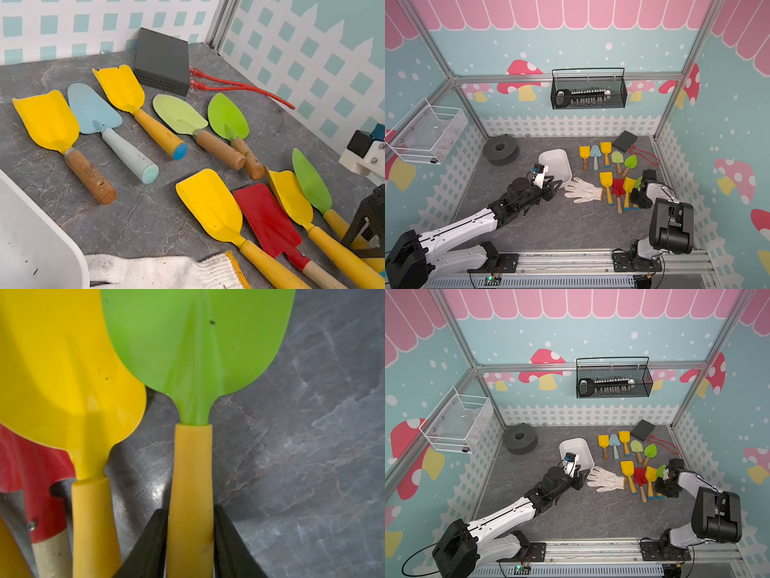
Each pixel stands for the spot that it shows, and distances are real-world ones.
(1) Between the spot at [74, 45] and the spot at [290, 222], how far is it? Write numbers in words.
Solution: Forty-six centimetres
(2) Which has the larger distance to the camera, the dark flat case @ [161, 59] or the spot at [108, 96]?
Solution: The dark flat case @ [161, 59]
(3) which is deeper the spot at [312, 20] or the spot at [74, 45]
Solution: The spot at [312, 20]
